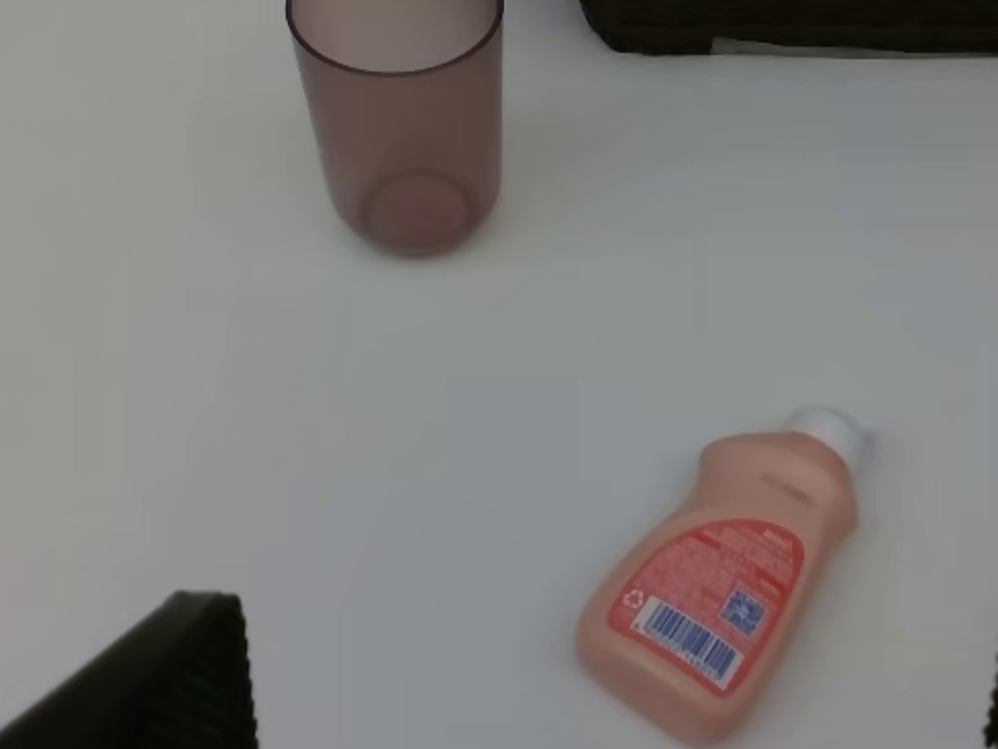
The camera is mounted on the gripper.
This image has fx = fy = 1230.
Q1. If the pink bottle at (688, 627) were exchanged with the mauve cup, would the pink bottle at (688, 627) have to travel rightward in the camera's view?
A1. no

Q2. If someone said the mauve cup is to the right of the pink bottle at (688, 627) in this photo, would they be wrong?
A2. yes

Q3. Using top-left origin pixel coordinates, which of the pink bottle at (688, 627) or the mauve cup has the maximum vertical coordinate?
A3. the pink bottle

